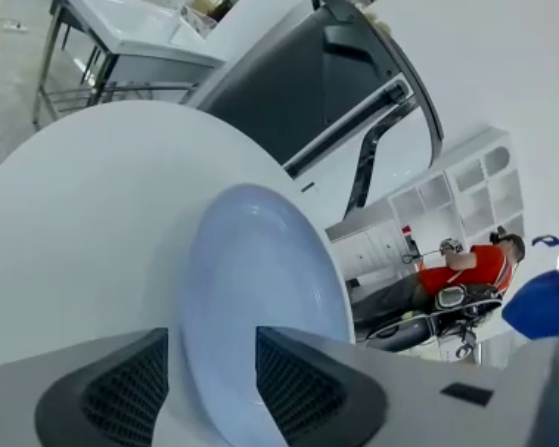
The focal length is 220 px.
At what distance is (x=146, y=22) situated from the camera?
0.64 metres

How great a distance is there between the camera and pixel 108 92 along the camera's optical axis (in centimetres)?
58.0

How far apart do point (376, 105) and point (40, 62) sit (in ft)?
6.43

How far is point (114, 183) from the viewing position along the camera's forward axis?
0.433 ft

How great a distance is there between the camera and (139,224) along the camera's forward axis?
14.1 cm

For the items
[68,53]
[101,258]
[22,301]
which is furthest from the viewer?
[68,53]

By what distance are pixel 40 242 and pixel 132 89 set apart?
36.23 inches

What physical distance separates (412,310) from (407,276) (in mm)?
234

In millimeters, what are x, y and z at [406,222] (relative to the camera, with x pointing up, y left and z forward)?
(10, -1116, 1948)

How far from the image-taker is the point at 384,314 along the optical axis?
5.092 ft

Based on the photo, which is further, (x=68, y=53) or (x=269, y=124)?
(x=68, y=53)

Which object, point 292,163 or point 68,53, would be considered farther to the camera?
point 68,53

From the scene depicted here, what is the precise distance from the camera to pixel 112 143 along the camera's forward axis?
13.9 cm

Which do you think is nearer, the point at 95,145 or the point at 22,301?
the point at 22,301

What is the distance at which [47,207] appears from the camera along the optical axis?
87 mm

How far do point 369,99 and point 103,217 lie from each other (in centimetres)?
73.4

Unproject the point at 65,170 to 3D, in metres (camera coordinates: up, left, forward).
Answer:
(0.037, 0.139, 0.102)

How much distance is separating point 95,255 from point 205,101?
1246 millimetres

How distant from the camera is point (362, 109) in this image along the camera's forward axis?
25.32 inches

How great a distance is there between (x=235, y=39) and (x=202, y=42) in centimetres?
18.1

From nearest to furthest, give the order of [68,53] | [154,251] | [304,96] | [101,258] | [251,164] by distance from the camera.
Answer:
[101,258]
[154,251]
[251,164]
[304,96]
[68,53]

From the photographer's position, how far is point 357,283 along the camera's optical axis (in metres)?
2.51

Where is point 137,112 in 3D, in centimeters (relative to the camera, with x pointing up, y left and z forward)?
(10.9, 13.0, 17.0)
